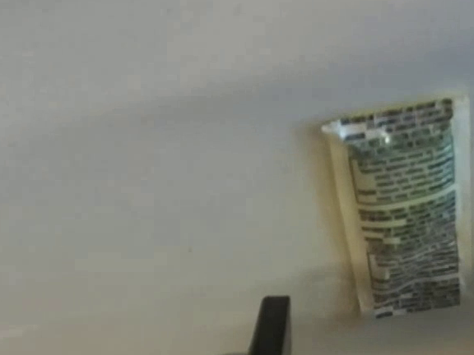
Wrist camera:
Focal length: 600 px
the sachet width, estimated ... 36 mm
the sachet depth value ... 167 mm
